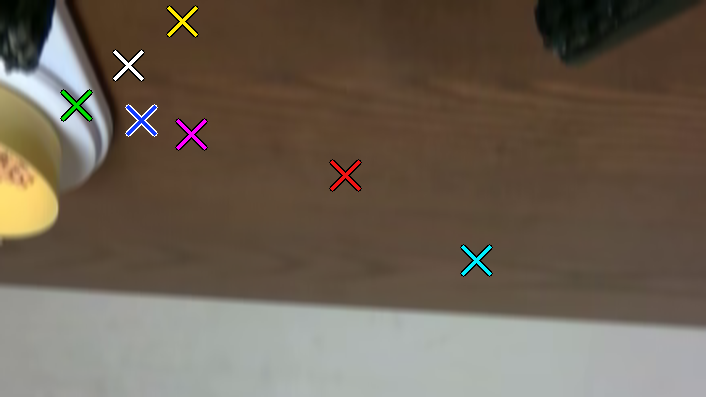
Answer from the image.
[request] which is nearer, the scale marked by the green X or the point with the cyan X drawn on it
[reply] the scale marked by the green X
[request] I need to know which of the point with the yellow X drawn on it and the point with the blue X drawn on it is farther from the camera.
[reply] the point with the blue X drawn on it
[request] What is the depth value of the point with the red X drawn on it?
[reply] 40 cm
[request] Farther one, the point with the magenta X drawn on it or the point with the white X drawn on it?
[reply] the point with the magenta X drawn on it
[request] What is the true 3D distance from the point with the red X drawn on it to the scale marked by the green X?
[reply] 19 cm
